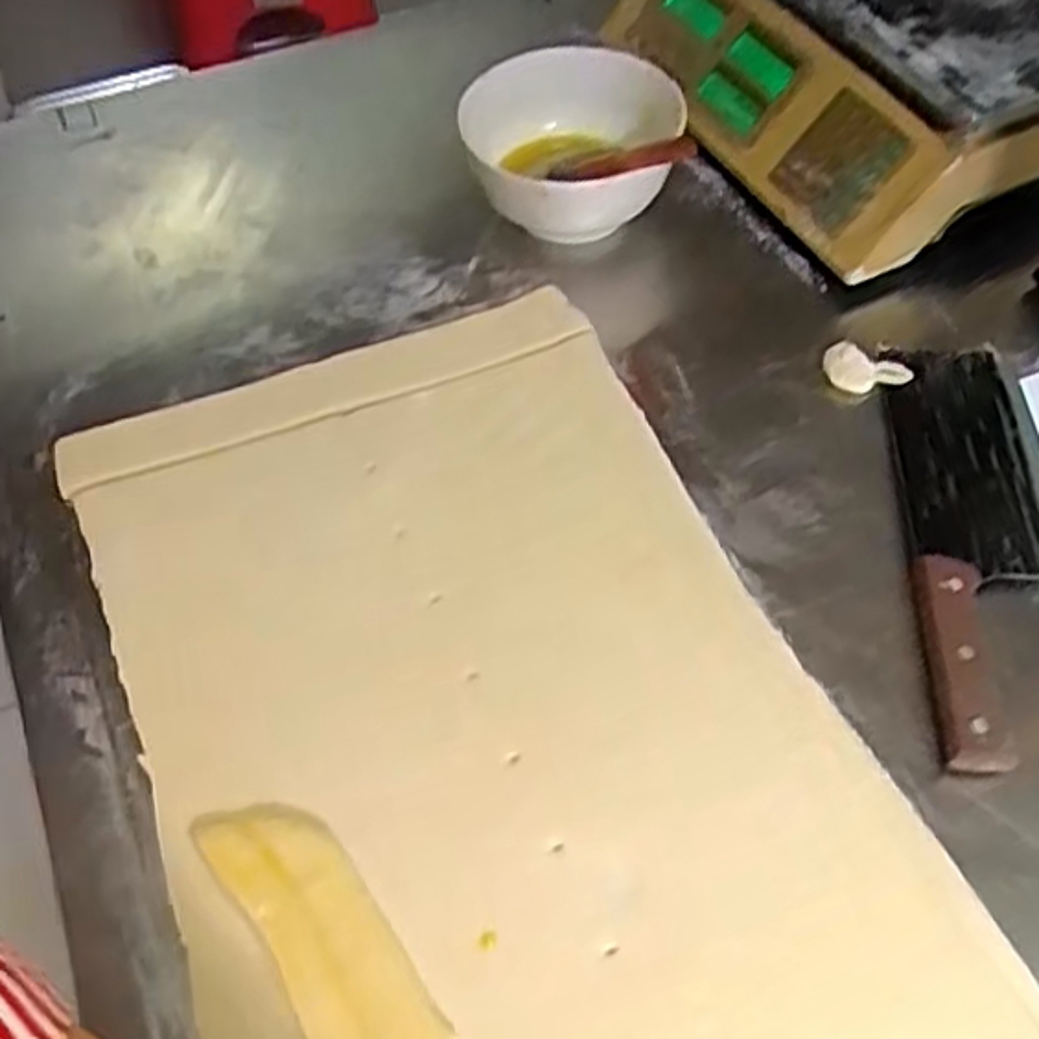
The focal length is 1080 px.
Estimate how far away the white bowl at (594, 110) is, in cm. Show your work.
Edge pixels: (455, 119), (687, 119)
Actual span ≈ 16.1 cm
Apparent span = 687 − 455 = 232 px
Depth = focal length × actual span / apparent span = 1080 × 16.1 / 232 = 74.9 cm
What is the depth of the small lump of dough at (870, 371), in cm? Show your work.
Edge pixels: (826, 349), (908, 383)
Actual span ≈ 5.6 cm
Apparent span = √((908 − 826)² + (383 − 349)²) = 89 px
Depth = focal length × actual span / apparent span = 1080 × 5.6 / 89 = 68.0 cm
